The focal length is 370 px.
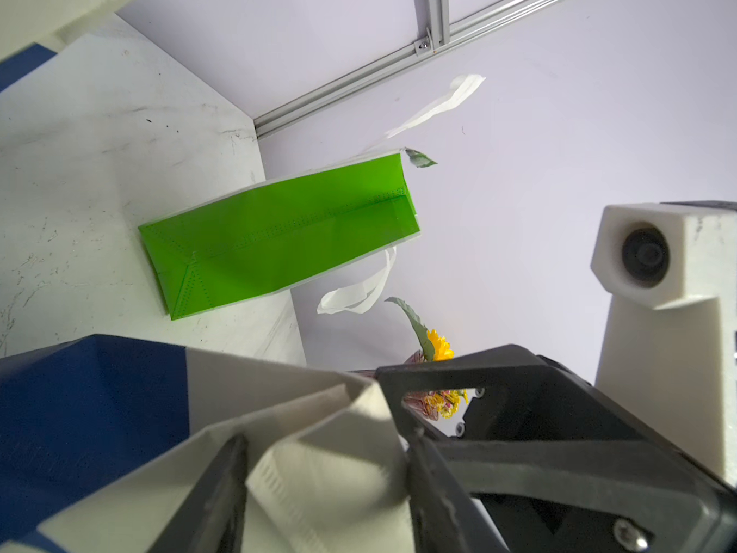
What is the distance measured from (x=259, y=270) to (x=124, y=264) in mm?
133

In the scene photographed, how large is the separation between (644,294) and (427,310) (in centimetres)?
57.1

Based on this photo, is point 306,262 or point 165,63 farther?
point 165,63

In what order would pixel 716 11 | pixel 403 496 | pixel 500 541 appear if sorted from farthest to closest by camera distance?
pixel 716 11 > pixel 403 496 > pixel 500 541

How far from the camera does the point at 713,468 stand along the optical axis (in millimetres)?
124

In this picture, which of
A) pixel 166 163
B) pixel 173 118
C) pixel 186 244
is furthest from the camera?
pixel 173 118

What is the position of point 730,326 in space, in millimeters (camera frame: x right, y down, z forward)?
(107, 13, 123)

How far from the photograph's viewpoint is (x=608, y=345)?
0.16 m

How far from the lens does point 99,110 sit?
1.134ft

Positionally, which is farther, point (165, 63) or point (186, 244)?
point (165, 63)

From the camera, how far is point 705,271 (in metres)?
0.12

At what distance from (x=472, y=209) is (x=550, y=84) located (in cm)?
23.7

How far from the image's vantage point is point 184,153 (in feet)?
1.54

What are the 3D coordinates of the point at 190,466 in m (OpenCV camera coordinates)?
(-0.045, 0.044, 0.091)

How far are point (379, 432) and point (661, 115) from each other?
29.62 inches

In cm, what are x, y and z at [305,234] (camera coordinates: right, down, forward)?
(-6.4, -3.9, 35.3)

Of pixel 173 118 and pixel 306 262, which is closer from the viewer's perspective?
pixel 306 262

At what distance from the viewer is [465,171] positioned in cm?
68.6

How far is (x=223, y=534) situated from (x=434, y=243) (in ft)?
2.14

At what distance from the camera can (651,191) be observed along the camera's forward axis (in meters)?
0.63

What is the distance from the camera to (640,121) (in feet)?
2.05

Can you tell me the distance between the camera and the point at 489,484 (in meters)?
0.11

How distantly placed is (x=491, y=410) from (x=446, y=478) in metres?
0.10
